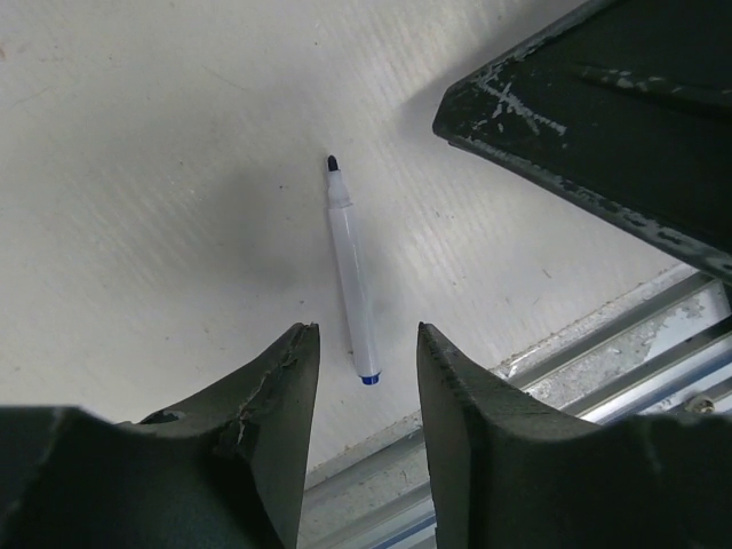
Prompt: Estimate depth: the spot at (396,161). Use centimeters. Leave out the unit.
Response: 15.7

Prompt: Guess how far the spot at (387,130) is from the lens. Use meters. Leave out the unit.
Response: 0.153

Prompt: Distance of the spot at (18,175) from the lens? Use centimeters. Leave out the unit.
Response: 14.6

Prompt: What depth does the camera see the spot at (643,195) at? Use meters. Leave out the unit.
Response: 0.084

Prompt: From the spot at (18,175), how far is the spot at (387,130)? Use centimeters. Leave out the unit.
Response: 12.3

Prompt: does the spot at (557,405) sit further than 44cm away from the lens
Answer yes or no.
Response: no

